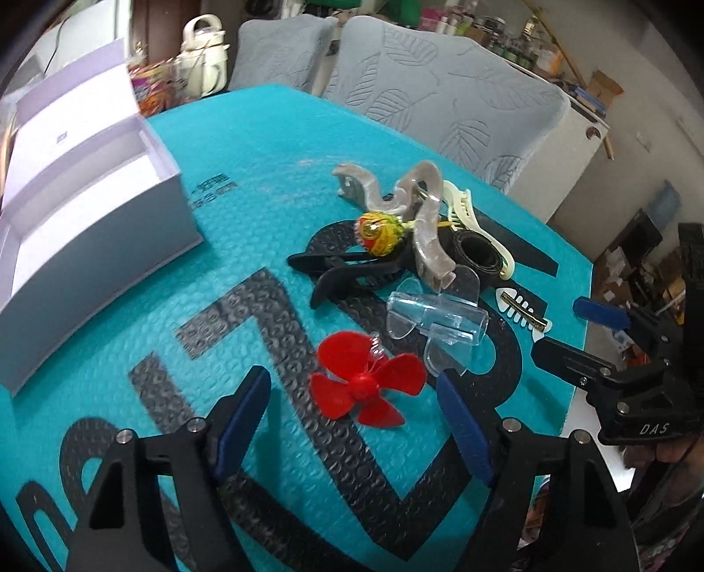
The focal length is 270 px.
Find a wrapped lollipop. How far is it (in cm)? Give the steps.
Pixel: (379, 228)
Edges: (363, 213), (398, 243)
Size in pixels = √((398 - 363)² + (243 - 213)²) = 46 px
Actual size ≈ 2.6 cm
Depth = focal length · actual size / size in pixels = 270 · 2.6 / 46 = 15.3 cm
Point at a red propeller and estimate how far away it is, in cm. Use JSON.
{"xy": [365, 385], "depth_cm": 10.9}
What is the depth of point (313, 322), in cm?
14.9
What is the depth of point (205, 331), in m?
0.133
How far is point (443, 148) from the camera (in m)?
0.382
